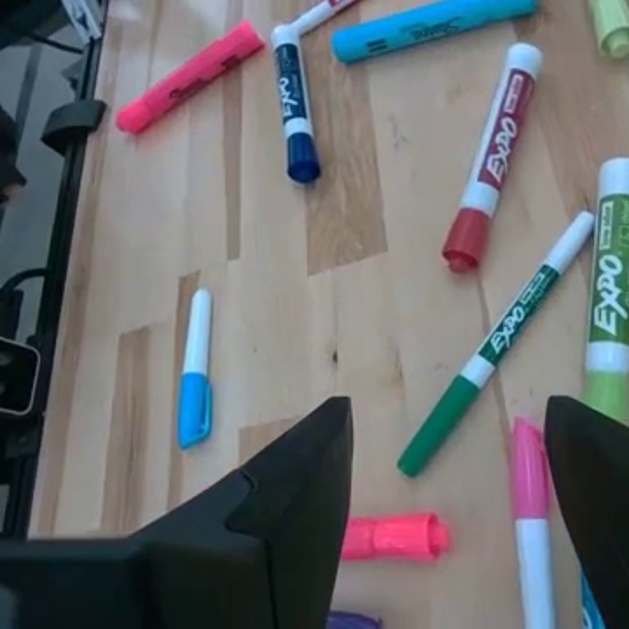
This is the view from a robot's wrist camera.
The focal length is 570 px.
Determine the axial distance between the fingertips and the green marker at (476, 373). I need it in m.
0.116 m from the fingertips.
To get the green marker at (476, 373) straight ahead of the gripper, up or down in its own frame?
For pointing at the green marker at (476, 373), the required vertical shift in gripper coordinates is down.
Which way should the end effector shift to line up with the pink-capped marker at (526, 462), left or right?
Right, judging by the image.
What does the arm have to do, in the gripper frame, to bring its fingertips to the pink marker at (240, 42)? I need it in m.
Measured from the fingertips in the tool frame, the pink marker at (240, 42) lies 0.115 m left, 0.096 m up and 0.320 m forward.
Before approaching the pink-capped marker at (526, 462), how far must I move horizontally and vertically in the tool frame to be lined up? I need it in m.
The sideways and vertical offset from the gripper's axis to the pink-capped marker at (526, 462) is 0.039 m right and 0.070 m down.
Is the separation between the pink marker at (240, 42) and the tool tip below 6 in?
No
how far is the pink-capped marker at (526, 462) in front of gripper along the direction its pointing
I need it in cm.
Around 8.6 cm to go.
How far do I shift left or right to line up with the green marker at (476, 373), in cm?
Roughly 2.2 cm right for the green marker at (476, 373).
